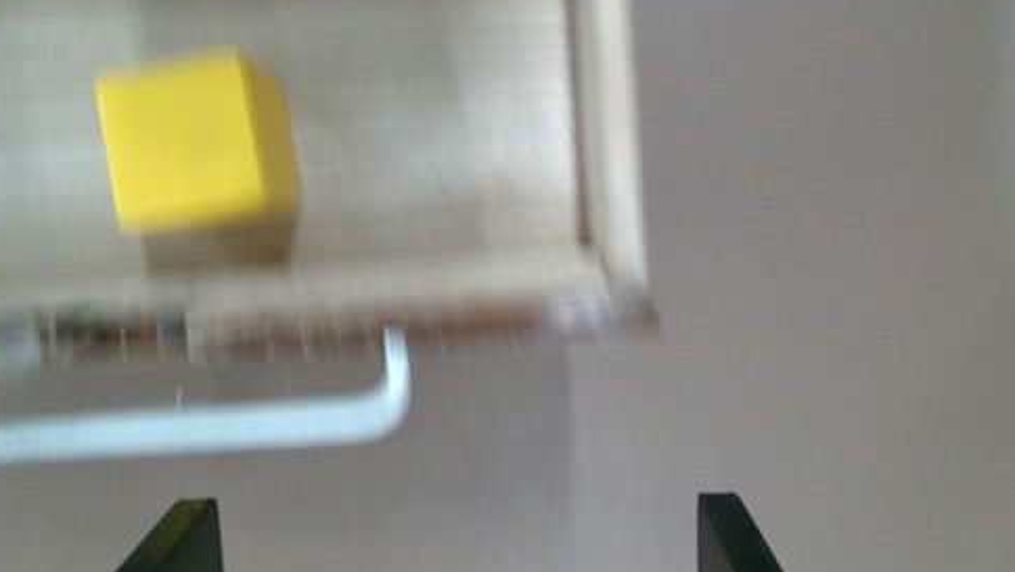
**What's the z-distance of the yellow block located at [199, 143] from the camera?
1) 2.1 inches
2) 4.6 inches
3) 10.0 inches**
3

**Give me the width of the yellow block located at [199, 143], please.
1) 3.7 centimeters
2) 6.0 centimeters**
2

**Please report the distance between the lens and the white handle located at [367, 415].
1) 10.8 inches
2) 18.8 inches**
1

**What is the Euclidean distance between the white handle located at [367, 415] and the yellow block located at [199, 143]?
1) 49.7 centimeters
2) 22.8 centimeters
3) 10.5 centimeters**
3

